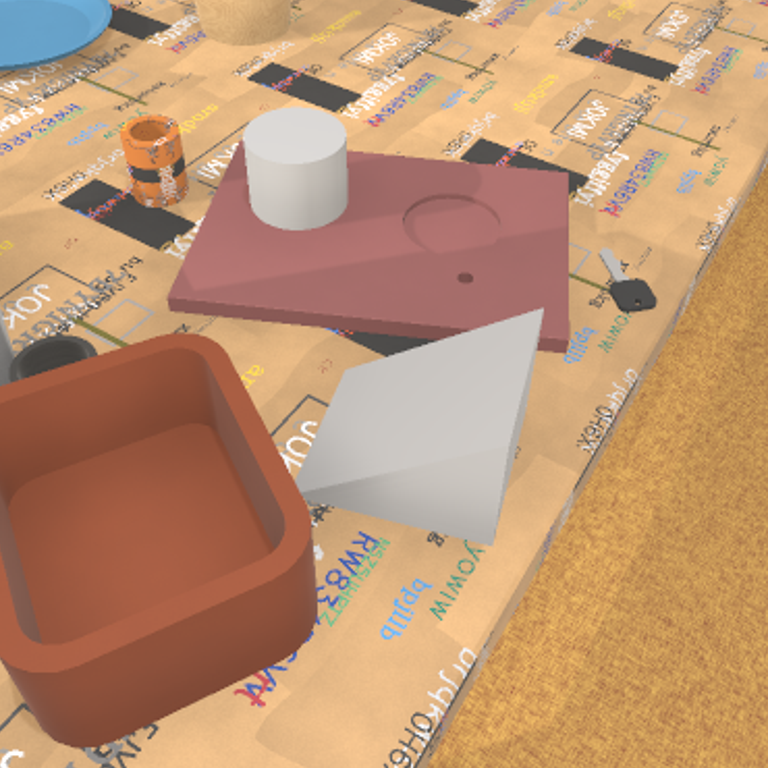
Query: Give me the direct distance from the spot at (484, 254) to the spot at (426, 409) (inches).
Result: 5.4 inches
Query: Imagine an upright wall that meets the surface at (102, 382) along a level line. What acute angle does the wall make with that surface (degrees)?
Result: 1°
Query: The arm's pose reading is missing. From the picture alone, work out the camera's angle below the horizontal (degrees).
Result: 49°
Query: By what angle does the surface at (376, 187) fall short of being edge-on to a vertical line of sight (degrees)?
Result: 90°
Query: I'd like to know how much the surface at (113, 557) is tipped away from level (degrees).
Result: 0°
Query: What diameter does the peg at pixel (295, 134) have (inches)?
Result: 2.1 inches
